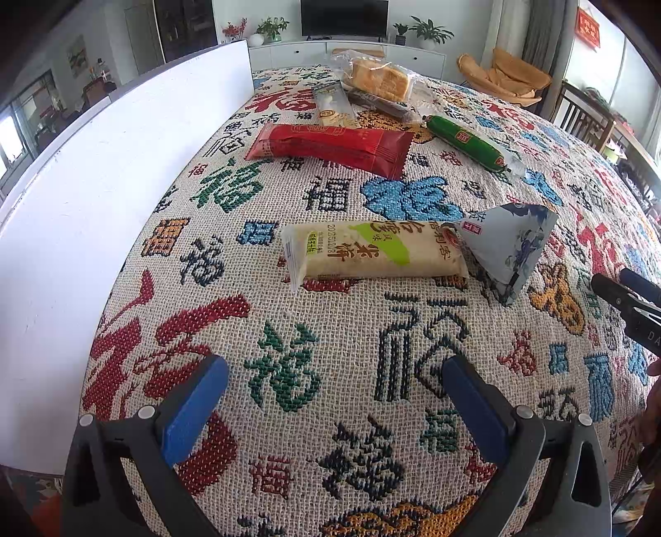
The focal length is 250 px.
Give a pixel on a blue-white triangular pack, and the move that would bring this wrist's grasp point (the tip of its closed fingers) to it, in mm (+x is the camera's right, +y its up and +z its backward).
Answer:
(510, 248), offset (93, 54, 20)

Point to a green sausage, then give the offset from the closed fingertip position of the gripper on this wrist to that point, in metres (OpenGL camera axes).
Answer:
(467, 143), offset (0.127, 0.169, -0.061)

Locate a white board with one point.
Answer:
[103, 198]

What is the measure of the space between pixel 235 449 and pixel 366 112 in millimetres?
326

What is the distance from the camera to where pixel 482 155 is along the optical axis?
0.186 m

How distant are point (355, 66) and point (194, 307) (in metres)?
0.303

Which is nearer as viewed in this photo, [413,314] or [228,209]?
[413,314]

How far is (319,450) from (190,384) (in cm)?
5.9

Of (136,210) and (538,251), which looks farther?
(136,210)

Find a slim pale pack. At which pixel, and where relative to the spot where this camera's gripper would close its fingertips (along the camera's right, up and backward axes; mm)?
(333,105), offset (-1, 226, -94)

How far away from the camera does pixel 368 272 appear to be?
12.5 centimetres

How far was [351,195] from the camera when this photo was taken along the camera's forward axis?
0.167 meters

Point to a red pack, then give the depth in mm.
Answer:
(331, 147), 160 mm

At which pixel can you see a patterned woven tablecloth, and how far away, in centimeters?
(331, 331), 11.9 centimeters

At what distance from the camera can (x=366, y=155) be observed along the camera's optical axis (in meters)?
0.152

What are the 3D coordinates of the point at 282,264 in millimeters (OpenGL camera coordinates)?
(-29, 11, -138)

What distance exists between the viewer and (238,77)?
232 mm

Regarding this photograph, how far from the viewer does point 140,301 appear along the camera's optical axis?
0.125 metres

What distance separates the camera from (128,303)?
0.124m

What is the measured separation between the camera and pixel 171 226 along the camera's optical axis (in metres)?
0.156

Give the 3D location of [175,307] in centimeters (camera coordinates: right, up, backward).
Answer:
(-8.9, -1.3, -12.3)

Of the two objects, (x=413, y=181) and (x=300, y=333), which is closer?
(x=300, y=333)

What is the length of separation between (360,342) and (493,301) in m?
0.082
